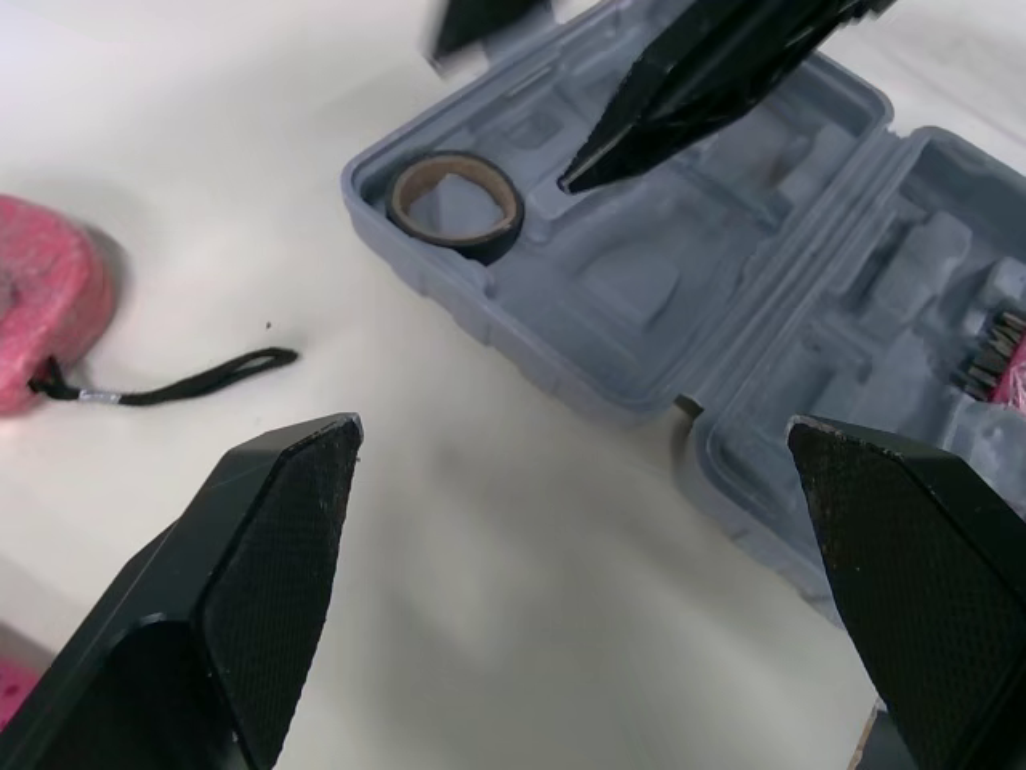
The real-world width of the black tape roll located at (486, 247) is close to 0.042 m.
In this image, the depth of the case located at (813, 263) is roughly 0.209 m.
